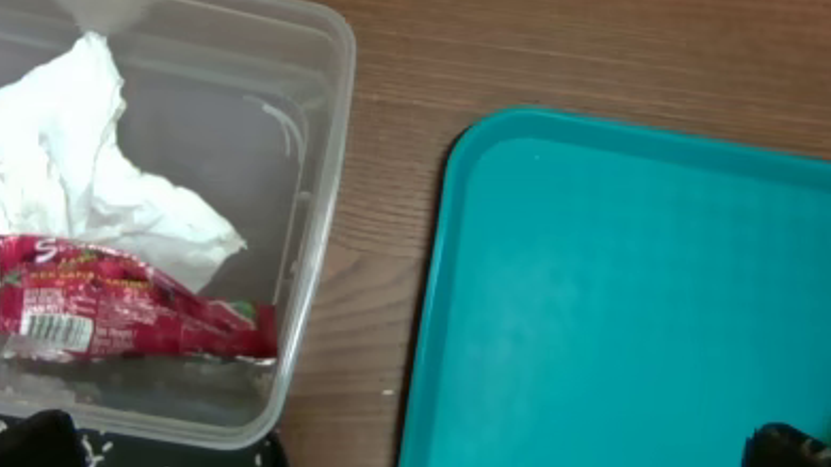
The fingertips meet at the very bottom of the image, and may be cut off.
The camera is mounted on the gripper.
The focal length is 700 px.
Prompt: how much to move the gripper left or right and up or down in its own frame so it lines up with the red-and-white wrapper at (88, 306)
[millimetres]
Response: Move 155 millimetres left and 115 millimetres down.

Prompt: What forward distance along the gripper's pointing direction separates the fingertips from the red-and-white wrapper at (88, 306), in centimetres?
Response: The red-and-white wrapper at (88, 306): 20.2 centimetres.

